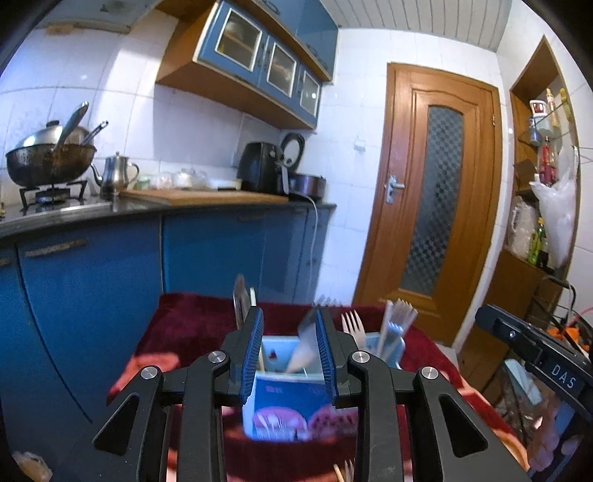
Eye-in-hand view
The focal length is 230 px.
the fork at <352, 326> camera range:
255 mm
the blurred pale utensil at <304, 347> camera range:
228 mm
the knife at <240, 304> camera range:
219 mm
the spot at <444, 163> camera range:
1129 mm
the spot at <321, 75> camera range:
1250 mm
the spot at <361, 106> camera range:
1299 mm
